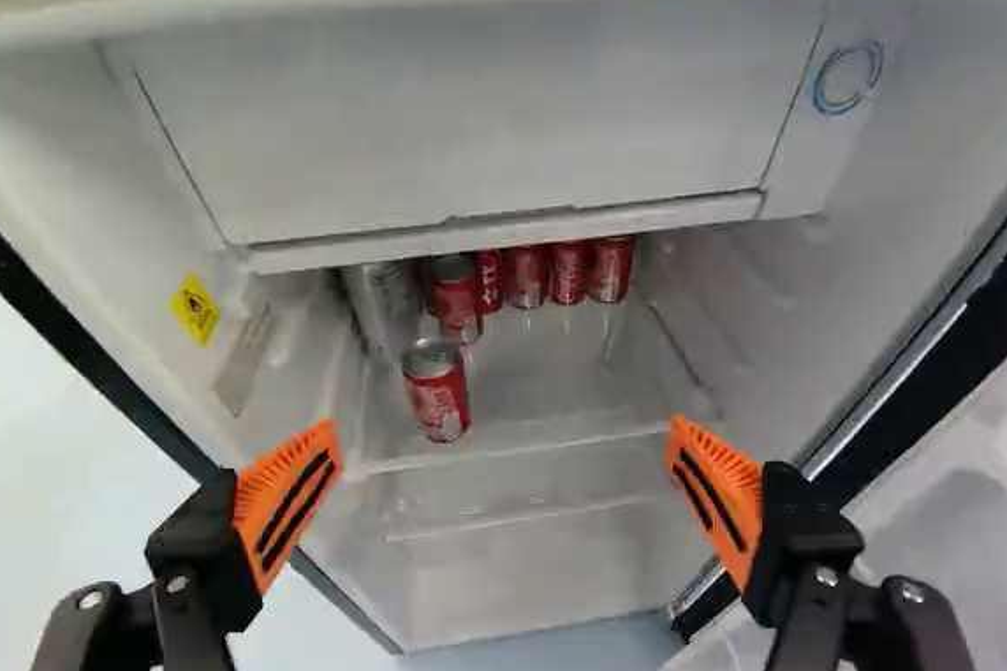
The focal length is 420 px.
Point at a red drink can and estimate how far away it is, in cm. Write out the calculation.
Position in the image: (525, 263)
Opposite edges: (504, 277), (548, 277)
Span in pixels = 548 − 504 = 44 px
True span ≈ 5.8 cm
Depth = focal length × true span / span in pixels = 420 × 5.8 / 44 = 55.4 cm
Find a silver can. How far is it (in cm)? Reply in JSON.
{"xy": [384, 294], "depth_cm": 44.2}
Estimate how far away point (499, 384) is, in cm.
69.9
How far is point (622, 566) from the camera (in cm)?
68.0
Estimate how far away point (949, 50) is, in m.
0.192
